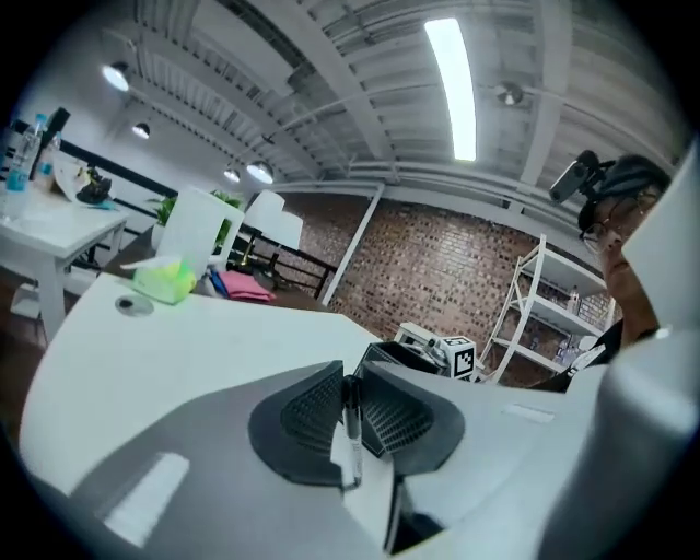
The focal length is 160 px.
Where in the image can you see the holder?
(400, 357)

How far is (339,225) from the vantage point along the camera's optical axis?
2.881 m

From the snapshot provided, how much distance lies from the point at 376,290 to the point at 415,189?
166.1 centimetres

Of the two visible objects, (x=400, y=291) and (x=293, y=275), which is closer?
(x=400, y=291)

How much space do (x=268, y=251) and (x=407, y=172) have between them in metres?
2.820

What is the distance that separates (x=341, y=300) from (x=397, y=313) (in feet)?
2.830

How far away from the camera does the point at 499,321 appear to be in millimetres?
1447

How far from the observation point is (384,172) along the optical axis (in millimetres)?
2238

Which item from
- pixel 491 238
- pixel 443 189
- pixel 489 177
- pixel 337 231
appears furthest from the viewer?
pixel 337 231

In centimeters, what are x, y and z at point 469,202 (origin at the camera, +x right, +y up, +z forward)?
(163.5, 105.2, 183.9)

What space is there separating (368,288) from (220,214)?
2.079 meters

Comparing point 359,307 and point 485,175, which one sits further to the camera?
point 359,307

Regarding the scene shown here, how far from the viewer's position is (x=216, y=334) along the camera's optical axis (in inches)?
9.03

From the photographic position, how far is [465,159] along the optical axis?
3.916 ft

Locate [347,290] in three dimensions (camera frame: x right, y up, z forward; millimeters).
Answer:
(-34, -157, 2481)

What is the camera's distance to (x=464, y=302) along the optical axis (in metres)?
1.694

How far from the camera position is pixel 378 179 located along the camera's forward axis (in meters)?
2.551

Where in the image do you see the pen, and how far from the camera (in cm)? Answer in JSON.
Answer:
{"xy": [352, 421], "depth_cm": 9.9}

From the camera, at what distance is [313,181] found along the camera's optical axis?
346.4cm
